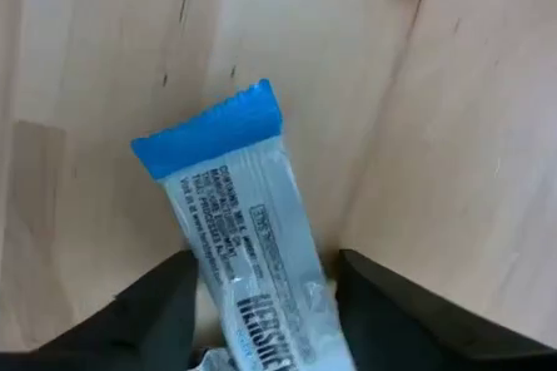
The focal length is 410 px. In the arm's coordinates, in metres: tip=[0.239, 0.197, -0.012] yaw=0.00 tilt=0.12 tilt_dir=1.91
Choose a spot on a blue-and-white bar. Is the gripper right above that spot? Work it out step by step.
Blue-and-white bar: at (252, 278)
Spot straight below the gripper: (275, 270)
Offset right in the picture: about -0.006 m
Offset up in the picture: about 0.005 m
Picture right, in the arm's axes = (cos(yaw), sin(yaw)) = (cos(0.00), sin(0.00)) = (1.000, 0.000)
Picture up, in the arm's axes = (-sin(yaw), cos(yaw)) = (0.000, 1.000)
Move = offset right * picture right + offset up * picture up = -0.006 * (1.000, 0.000) + 0.005 * (0.000, 1.000) = (-0.006, 0.005) m
New position = tip + move = (0.239, 0.197) + (-0.006, 0.005) = (0.233, 0.202) m
Distance to move = sqrt((-0.006)^2 + 0.005^2) = 0.008 m
Lined up (within 0.02 m)? 0.008 < 0.02, so yes
